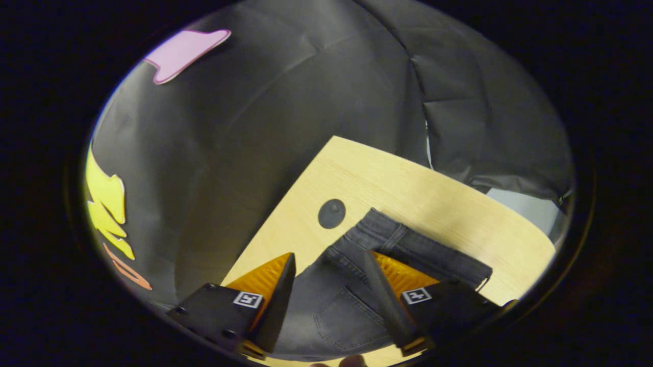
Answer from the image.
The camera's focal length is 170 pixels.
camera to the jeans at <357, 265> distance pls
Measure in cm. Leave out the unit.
18.4
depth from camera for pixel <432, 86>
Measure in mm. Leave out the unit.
363
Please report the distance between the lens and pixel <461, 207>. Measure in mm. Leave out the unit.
150
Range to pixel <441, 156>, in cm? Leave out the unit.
62.5
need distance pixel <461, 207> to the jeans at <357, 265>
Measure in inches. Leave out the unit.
6.2
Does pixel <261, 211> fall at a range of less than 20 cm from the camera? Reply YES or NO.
NO
